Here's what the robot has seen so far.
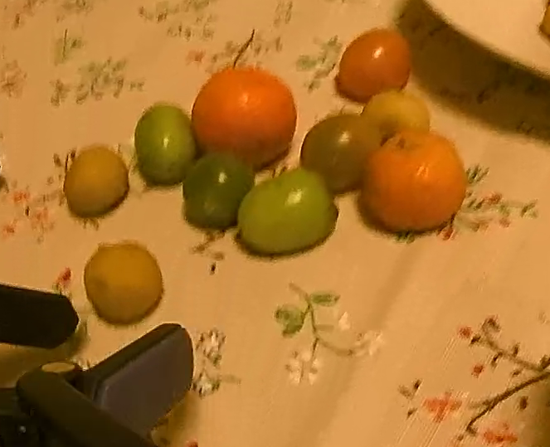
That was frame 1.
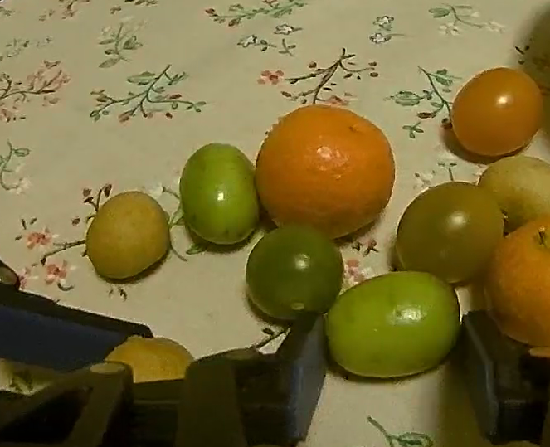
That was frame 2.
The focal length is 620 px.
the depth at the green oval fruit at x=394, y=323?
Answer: 14.3 cm
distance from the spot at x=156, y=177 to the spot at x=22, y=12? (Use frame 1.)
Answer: 23.5 cm
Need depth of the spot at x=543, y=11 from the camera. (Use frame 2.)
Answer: 26.3 cm
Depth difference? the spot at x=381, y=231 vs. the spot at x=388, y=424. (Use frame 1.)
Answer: 5.1 cm
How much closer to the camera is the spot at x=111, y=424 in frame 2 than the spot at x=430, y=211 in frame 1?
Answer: 12.2 cm
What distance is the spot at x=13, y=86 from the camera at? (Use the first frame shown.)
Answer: 32.5 cm
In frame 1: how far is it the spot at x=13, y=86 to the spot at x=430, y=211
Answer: 24.8 cm
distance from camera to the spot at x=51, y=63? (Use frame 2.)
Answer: 29.9 cm
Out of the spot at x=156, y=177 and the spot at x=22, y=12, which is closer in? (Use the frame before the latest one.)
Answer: the spot at x=156, y=177
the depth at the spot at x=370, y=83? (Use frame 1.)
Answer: 26.3 cm
